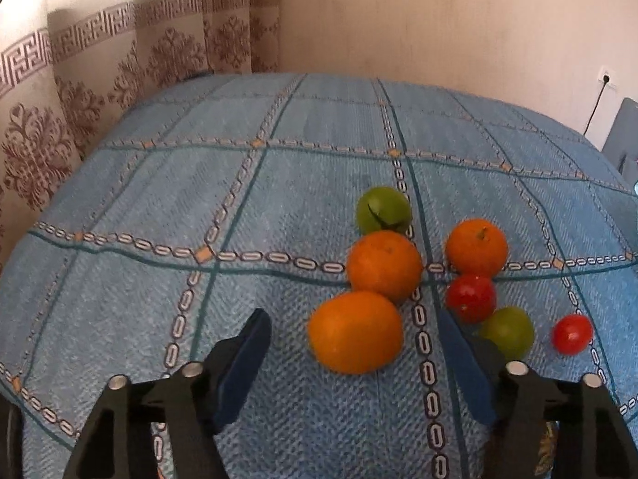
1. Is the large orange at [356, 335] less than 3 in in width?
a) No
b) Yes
b) Yes
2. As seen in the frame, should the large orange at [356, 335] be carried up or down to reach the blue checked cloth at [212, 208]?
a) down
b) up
b) up
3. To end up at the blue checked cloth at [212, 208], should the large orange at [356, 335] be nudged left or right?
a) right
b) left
b) left
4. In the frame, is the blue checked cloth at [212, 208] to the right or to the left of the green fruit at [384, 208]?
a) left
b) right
a) left
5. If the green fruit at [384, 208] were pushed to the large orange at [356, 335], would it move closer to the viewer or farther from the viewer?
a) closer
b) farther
a) closer
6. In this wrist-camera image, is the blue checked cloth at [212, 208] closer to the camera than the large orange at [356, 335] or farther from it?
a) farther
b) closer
a) farther
